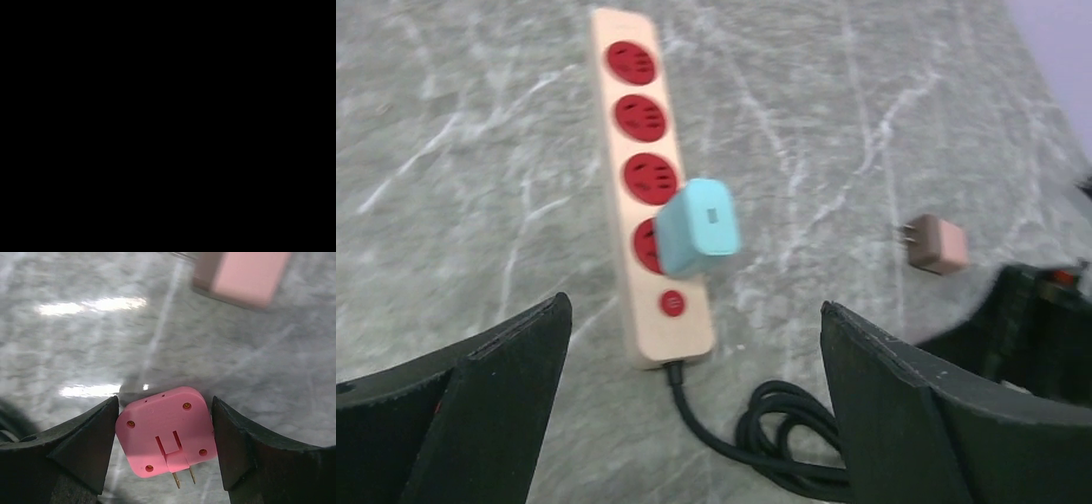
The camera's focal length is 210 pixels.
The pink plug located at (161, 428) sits 5.3 inches from the camera.
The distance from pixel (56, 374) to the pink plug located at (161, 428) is 3.5 inches.
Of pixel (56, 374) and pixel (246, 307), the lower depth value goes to pixel (246, 307).
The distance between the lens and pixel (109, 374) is 6.0 inches.
